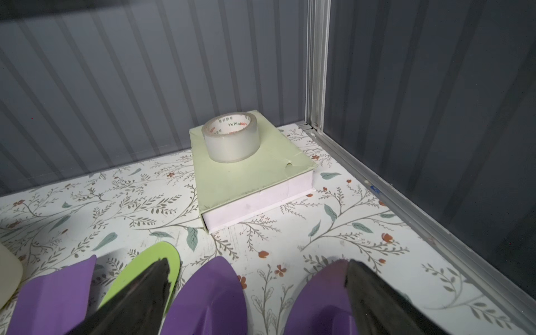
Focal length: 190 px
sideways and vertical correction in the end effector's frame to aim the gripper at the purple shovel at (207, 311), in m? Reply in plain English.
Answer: The in-plane displacement from the gripper axis to the purple shovel at (207, 311) amounts to 0.047 m to the left and 0.094 m down.
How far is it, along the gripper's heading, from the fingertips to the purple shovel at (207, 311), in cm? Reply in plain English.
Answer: The remaining forward travel before the fingers are even with the purple shovel at (207, 311) is 3.1 cm.
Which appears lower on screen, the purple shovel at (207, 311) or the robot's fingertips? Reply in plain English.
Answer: The purple shovel at (207, 311) is lower in the shot.
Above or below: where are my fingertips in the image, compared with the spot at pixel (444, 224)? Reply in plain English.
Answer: In the image, the fingertips are below the spot at pixel (444, 224).
